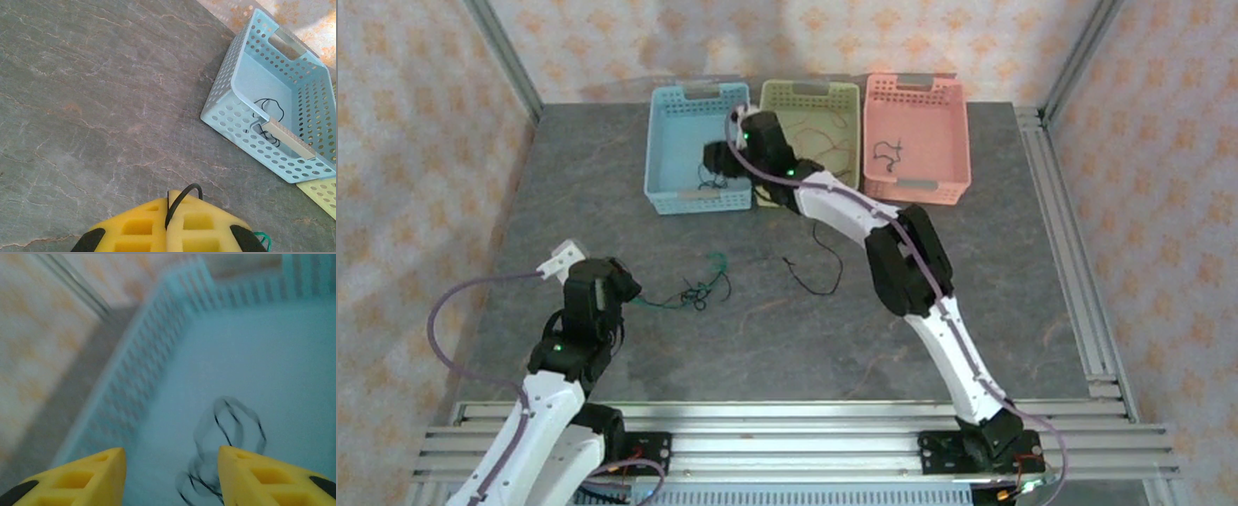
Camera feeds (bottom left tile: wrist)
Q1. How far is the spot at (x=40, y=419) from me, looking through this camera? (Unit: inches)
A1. 17 in

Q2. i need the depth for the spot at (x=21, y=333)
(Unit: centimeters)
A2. 42 cm

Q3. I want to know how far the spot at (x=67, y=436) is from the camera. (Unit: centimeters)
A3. 35 cm

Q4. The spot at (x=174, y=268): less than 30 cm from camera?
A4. yes

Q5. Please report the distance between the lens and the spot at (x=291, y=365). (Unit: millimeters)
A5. 204 mm

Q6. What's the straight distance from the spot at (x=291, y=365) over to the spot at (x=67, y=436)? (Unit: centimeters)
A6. 35 cm

